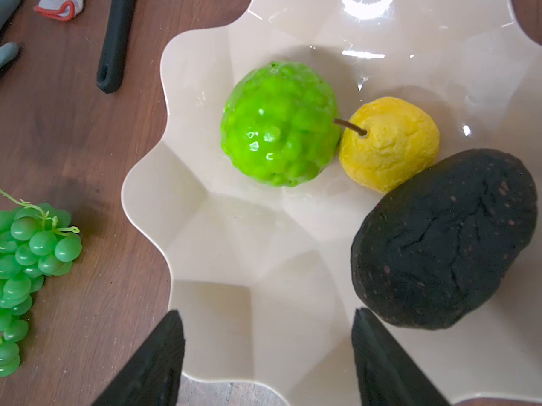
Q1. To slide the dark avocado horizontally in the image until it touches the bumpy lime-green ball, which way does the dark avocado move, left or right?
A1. left

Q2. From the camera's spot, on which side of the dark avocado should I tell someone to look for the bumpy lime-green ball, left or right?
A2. left

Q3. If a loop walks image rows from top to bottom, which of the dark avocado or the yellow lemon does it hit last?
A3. the dark avocado

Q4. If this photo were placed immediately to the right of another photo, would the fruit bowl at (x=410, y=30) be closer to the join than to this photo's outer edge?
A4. no

